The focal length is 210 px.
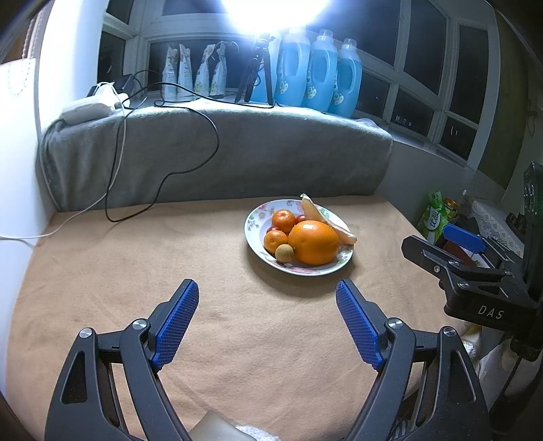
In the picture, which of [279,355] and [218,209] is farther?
[218,209]

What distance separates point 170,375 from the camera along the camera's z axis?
0.527 ft

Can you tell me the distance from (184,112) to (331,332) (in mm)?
402

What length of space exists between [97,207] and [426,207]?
107.0 cm

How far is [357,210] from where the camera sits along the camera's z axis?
0.461 m

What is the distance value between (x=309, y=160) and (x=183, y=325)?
40.7cm

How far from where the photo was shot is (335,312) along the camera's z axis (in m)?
0.250

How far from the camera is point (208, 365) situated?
0.589 feet

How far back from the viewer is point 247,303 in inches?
10.00

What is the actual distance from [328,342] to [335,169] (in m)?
0.369

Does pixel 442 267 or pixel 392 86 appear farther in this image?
pixel 392 86

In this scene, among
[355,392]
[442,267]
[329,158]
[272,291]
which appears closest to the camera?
[442,267]

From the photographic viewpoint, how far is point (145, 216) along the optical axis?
353 mm

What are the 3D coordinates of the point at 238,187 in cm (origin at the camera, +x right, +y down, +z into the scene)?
(-6.0, -8.0, 42.7)

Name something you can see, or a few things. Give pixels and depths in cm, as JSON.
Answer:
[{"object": "flowered plate", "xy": [254, 225], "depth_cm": 34.5}, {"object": "long pale peeled banana", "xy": [328, 222], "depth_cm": 31.6}, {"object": "small brown round fruit", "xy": [283, 252], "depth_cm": 28.0}]

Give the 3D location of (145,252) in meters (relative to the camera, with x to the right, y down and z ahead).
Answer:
(-0.194, 0.042, 0.289)

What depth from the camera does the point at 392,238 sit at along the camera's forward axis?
1.307 feet

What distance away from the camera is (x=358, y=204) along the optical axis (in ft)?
1.595
